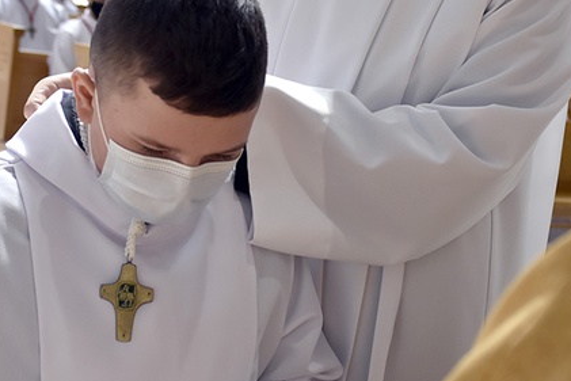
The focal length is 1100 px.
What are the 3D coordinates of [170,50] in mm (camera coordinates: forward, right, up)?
(1737, -178, 217)

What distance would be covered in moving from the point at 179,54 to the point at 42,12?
10.4 metres

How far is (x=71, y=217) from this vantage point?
187 cm

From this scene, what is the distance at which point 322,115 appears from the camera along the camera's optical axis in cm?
195

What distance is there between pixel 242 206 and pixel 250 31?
39 centimetres

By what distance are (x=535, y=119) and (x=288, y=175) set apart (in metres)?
0.49

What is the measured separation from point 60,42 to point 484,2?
7.99 metres

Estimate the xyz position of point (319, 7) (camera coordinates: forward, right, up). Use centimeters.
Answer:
(224, 7, 37)

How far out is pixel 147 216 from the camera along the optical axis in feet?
6.06

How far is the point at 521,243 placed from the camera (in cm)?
227

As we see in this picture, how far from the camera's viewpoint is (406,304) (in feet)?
6.94

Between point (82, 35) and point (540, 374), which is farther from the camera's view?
point (82, 35)

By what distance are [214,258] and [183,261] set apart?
61mm

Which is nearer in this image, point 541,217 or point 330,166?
point 330,166

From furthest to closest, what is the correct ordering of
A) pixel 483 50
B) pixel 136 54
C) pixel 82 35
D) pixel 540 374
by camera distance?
1. pixel 82 35
2. pixel 483 50
3. pixel 136 54
4. pixel 540 374

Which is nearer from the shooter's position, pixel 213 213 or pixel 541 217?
pixel 213 213

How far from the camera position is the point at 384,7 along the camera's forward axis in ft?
7.16

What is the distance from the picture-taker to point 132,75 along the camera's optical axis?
1779 mm

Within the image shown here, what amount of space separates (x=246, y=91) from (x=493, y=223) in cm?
68

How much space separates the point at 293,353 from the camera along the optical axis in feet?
6.63

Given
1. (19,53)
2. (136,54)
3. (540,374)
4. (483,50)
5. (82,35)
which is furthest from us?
(82,35)

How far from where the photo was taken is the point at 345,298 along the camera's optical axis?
2105 millimetres

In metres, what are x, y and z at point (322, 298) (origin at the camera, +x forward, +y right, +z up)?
(2.15, 0.07, -0.21)
